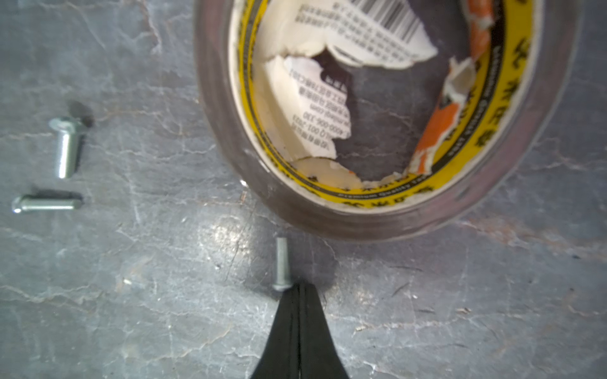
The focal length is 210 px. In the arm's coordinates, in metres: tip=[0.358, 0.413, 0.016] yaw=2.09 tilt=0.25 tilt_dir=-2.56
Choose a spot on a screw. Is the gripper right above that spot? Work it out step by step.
Screw: pixel (70, 128)
Spot straight below the gripper: (300, 297)
Gap right in the picture ≈ -0.087 m
Gap up in the picture ≈ 0.071 m
Picture right, in the arm's axes = (cos(yaw), sin(yaw)) = (cos(2.09), sin(2.09)) = (-0.496, 0.868)
Picture up, in the arm's axes = (-sin(yaw), cos(yaw)) = (-0.868, -0.496)
Move = gap right × picture right + gap up × picture up = -0.087 × (-0.496, 0.868) + 0.071 × (-0.868, -0.496) = (-0.018, -0.111) m
Goal = tip + move = (0.358, 0.413) + (-0.018, -0.111) = (0.340, 0.302) m
Length of the move = √((-0.018)² + (-0.111)²) = 0.112 m
Lined up (within 0.02 m)? 0.112 ≥ 0.02, so no
